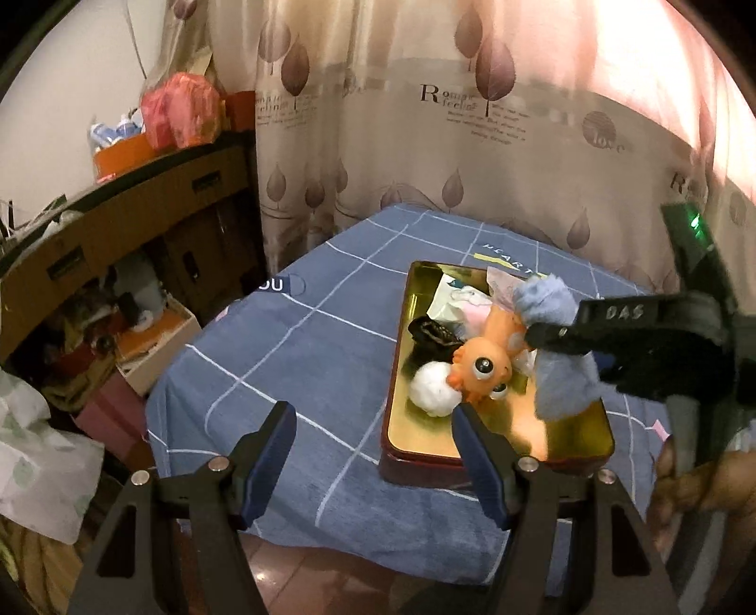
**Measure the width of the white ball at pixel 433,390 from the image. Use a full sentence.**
For the white ball at pixel 433,390, the width is 3.2 cm.

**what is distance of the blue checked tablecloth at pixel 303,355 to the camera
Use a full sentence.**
The camera sees the blue checked tablecloth at pixel 303,355 at a depth of 27.5 cm.

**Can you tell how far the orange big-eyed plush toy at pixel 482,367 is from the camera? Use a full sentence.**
Looking through the camera, the orange big-eyed plush toy at pixel 482,367 is about 20.3 cm away.

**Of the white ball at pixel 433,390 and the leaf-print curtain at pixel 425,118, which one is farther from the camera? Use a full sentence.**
Out of the leaf-print curtain at pixel 425,118 and the white ball at pixel 433,390, the one further from the camera is the leaf-print curtain.

